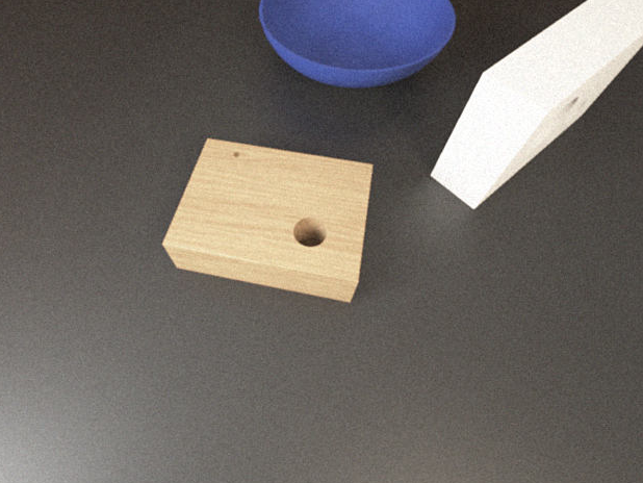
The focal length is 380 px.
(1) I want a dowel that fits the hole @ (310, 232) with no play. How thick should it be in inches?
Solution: 0.9
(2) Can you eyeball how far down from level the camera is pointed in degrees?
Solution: 62
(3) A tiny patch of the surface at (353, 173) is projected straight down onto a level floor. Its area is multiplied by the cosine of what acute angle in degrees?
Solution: 0
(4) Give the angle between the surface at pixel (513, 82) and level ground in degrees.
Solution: 1
